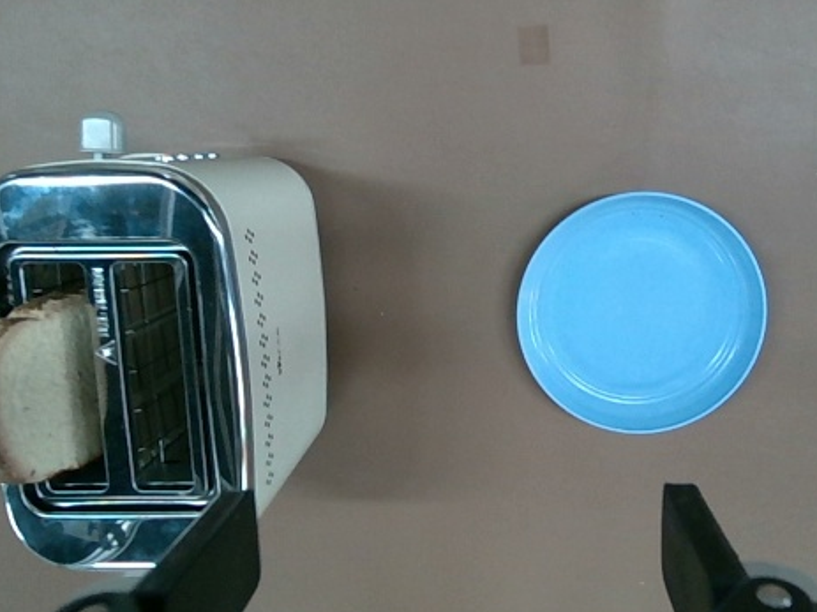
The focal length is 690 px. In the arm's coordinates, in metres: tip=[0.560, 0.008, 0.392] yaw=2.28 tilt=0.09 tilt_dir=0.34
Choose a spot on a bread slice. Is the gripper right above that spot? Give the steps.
Bread slice: at (30, 369)
Going straight down, the gripper lands at: (511, 237)
Error right in the image: about -0.257 m
Error up in the image: about -0.037 m
Image right, in the arm's axes = (cos(yaw), sin(yaw)) = (cos(2.28), sin(2.28)) = (-0.651, 0.759)
Image up, in the arm's axes = (-sin(yaw), cos(yaw)) = (-0.759, -0.651)
Move = error right * image right + error up * image up = -0.257 * (-0.651, 0.759) + (-0.037) * (-0.759, -0.651) = (0.195, -0.171) m
Target = tip + move = (0.560, 0.008) + (0.195, -0.171) = (0.755, -0.163) m
Length of the move = sqrt(0.195^2 + (-0.171)^2) = 0.259 m
Lined up (within 0.02 m)? 0.259 >= 0.02, so no
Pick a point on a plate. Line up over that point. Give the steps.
Plate: at (641, 293)
Going straight down, the gripper lands at: (511, 237)
Error right in the image: about 0.105 m
Error up in the image: about -0.047 m
Image right, in the arm's axes = (cos(yaw), sin(yaw)) = (cos(2.28), sin(2.28)) = (-0.651, 0.759)
Image up, in the arm's axes = (-sin(yaw), cos(yaw)) = (-0.759, -0.651)
Move = error right * image right + error up * image up = 0.105 * (-0.651, 0.759) + (-0.047) * (-0.759, -0.651) = (-0.033, 0.110) m
Target = tip + move = (0.560, 0.008) + (-0.033, 0.110) = (0.527, 0.118) m
Length of the move = sqrt((-0.033)^2 + 0.110^2) = 0.115 m
Already lined up (within 0.02 m)? 0.115 >= 0.02, so no
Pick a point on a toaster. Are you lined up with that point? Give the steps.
Toaster: at (191, 249)
Going straight down, the gripper lands at: (511, 237)
Error right in the image: about -0.173 m
Error up in the image: about 0.024 m
Image right, in the arm's axes = (cos(yaw), sin(yaw)) = (cos(2.28), sin(2.28)) = (-0.651, 0.759)
Image up, in the arm's axes = (-sin(yaw), cos(yaw)) = (-0.759, -0.651)
Move = error right * image right + error up * image up = -0.173 * (-0.651, 0.759) + 0.024 * (-0.759, -0.651) = (0.094, -0.147) m
Target = tip + move = (0.560, 0.008) + (0.094, -0.147) = (0.654, -0.139) m
Length of the move = sqrt(0.094^2 + (-0.147)^2) = 0.174 m
Lined up (within 0.02 m)? 0.174 >= 0.02, so no
